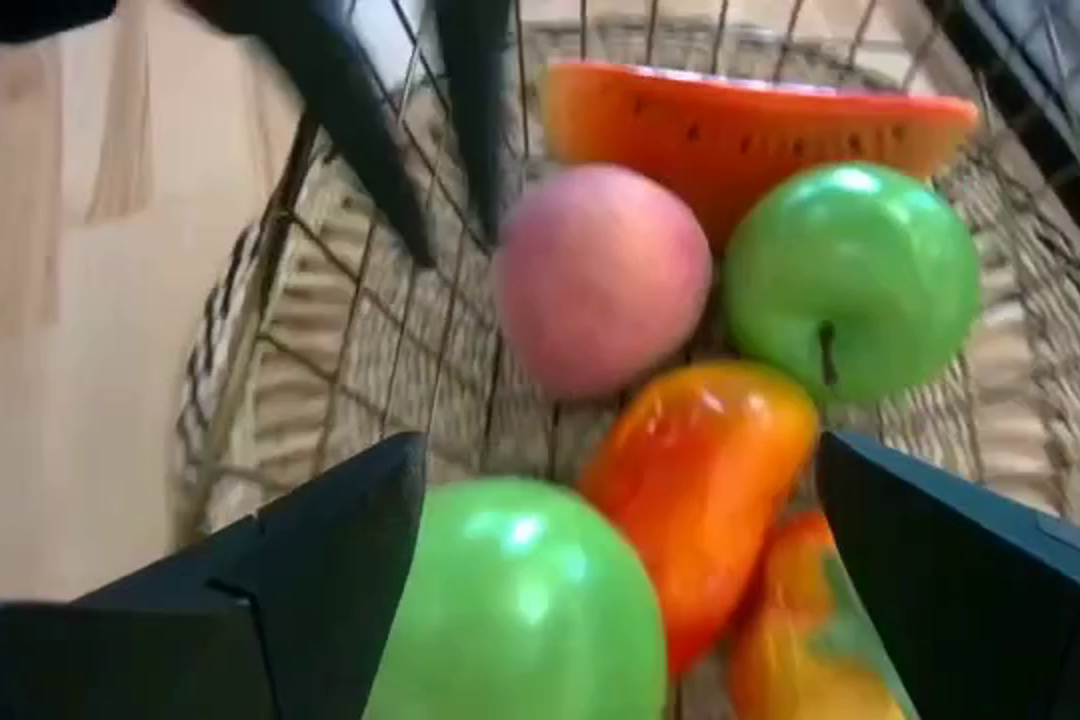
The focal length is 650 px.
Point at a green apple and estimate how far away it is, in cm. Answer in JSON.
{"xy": [853, 261], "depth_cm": 18.8}
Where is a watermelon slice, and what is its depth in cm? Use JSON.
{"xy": [715, 133], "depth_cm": 20.9}
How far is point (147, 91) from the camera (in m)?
0.333
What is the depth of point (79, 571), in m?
0.243
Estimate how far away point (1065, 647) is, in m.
0.061
